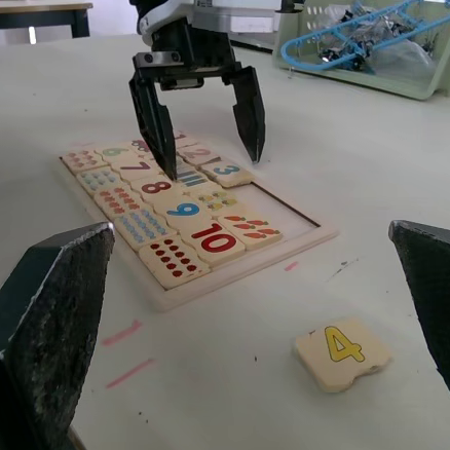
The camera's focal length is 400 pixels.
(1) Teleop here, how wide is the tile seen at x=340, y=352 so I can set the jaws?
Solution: Around 2.5 centimetres across.
